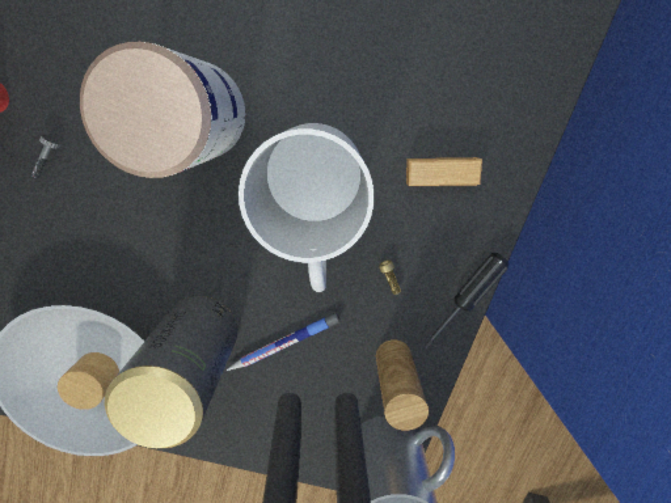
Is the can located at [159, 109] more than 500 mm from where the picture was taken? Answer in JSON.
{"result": false}
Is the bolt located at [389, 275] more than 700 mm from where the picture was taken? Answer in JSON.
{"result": false}
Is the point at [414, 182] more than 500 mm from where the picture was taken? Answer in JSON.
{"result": false}
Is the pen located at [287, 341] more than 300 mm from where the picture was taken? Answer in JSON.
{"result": true}
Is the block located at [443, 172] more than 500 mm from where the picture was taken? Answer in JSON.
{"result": false}
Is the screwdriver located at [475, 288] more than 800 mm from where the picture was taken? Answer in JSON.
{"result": false}
